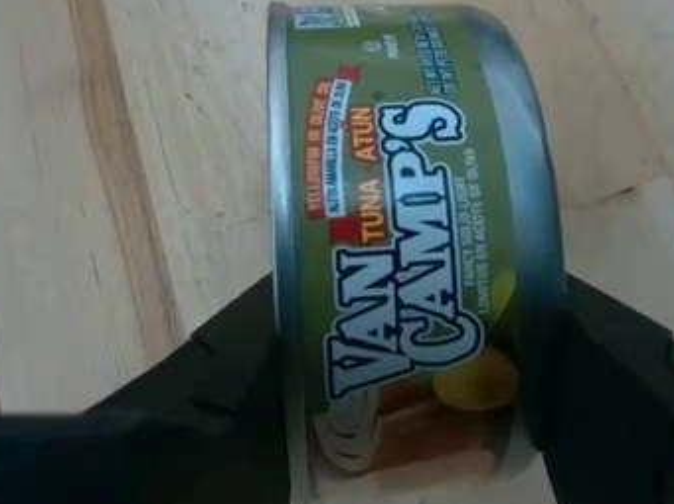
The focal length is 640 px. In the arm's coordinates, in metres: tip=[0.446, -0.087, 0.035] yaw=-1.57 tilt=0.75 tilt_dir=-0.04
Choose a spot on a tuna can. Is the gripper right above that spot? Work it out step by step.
Tuna can: at (416, 234)
Where the gripper would land: (416, 279)
Gap right in the image ≈ -0.003 m
Gap up in the image ≈ -0.001 m
Image right, in the arm's axes = (cos(yaw), sin(yaw)) = (cos(-1.57), sin(-1.57)) = (0.001, -1.000)
Image up, in the arm's axes = (-sin(yaw), cos(yaw)) = (1.000, 0.001)
Move = gap right × image right + gap up × image up = -0.003 × (0.001, -1.000) + (-0.001) × (1.000, 0.001) = (-0.001, 0.003) m
Target = tip + move = (0.446, -0.087) + (-0.001, 0.003) = (0.445, -0.084) m
Distance to move = √((-0.001)² + 0.003²) = 0.003 m
Lined up (within 0.02 m)? 0.003 < 0.02, so yes
